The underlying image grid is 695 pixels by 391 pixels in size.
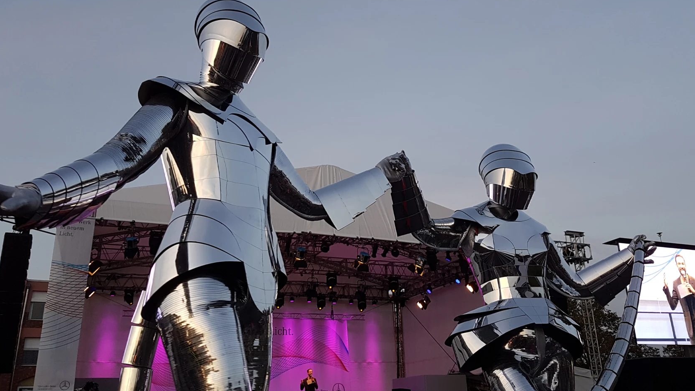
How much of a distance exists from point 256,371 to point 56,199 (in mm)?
953

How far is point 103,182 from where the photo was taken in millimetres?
2118

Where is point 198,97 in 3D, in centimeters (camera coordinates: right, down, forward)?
(-66, -43, 256)

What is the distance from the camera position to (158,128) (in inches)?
95.1

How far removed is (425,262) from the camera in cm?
1843

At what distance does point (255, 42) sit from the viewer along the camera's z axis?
2.69m

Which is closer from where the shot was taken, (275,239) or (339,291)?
(275,239)

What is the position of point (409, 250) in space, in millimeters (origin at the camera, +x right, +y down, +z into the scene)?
(2081, 1856, 19268)

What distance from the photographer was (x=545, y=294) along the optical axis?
3916mm

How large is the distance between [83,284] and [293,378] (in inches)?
478

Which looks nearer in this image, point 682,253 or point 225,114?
point 225,114

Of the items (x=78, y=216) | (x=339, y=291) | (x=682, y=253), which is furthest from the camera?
(x=339, y=291)

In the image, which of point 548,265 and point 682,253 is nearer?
point 548,265

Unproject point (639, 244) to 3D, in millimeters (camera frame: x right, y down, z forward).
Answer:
(2230, 378, 4347)

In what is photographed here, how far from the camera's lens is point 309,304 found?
24801 mm

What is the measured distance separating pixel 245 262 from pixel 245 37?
1.07 m

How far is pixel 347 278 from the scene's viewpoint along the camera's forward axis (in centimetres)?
2477

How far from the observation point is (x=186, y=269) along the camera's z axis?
6.95ft

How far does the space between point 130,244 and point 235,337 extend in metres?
13.8

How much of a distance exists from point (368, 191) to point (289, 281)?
21.0 meters

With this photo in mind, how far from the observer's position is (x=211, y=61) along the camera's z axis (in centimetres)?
269

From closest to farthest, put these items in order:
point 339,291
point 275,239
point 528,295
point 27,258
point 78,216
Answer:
point 78,216
point 275,239
point 528,295
point 27,258
point 339,291

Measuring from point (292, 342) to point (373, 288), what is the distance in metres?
4.27
